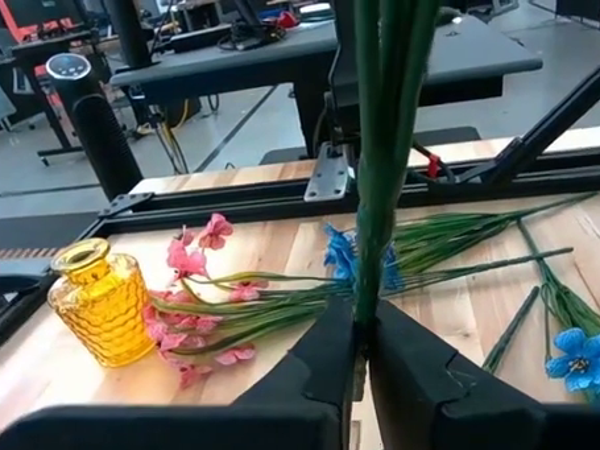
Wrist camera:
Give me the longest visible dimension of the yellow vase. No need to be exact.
108 millimetres
